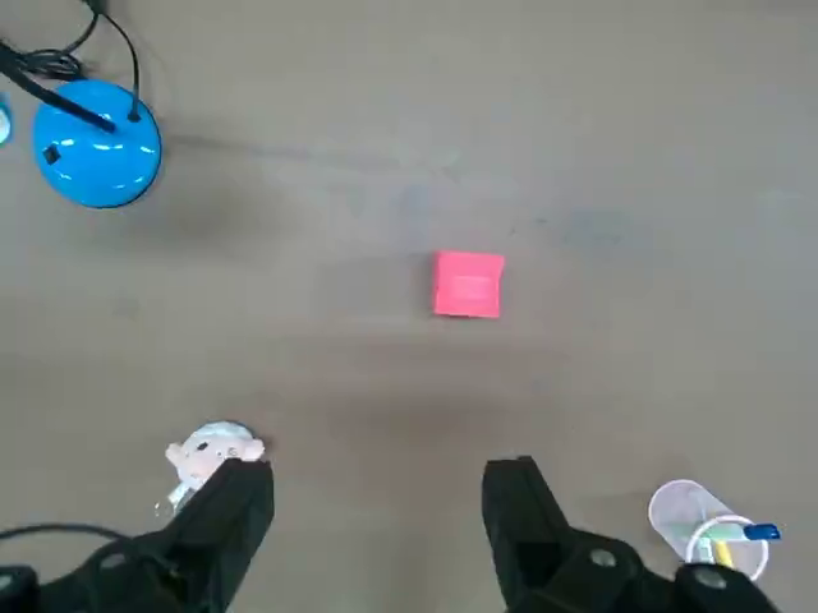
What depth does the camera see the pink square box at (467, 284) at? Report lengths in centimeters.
47.0

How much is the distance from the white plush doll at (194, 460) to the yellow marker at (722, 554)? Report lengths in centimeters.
57.9

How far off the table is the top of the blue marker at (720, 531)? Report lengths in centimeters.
13.0

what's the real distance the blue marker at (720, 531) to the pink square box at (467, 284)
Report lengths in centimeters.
39.1

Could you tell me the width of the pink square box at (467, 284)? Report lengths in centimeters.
6.2

